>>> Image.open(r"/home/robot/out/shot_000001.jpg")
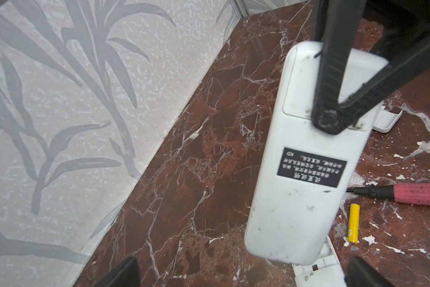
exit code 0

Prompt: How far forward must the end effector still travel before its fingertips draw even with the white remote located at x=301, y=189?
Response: The fingertips would draw even with the white remote located at x=301, y=189 after a forward move of 0.04 m.

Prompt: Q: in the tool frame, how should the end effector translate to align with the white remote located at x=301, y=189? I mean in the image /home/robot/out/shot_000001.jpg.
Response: In the plane normal to the approach direction, the tool must move to align with the white remote located at x=301, y=189 by 0.04 m to the right and 0.01 m up.

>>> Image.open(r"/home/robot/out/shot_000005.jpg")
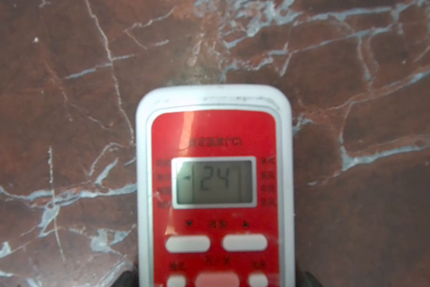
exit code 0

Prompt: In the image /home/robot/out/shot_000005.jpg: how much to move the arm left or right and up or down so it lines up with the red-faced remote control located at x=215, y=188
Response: To center the red-faced remote control located at x=215, y=188 on the tool axis, the gripper moves 0.00 m to the right and 0.04 m up.

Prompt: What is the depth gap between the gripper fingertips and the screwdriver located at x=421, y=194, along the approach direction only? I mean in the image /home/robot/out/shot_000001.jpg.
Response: The along-axis distance from the fingertips to the screwdriver located at x=421, y=194 works out to 0.12 m.

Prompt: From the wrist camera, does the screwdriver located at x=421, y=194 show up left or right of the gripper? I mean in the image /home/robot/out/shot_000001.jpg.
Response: Aligning the TCP with the screwdriver located at x=421, y=194 requires a shift to the right.

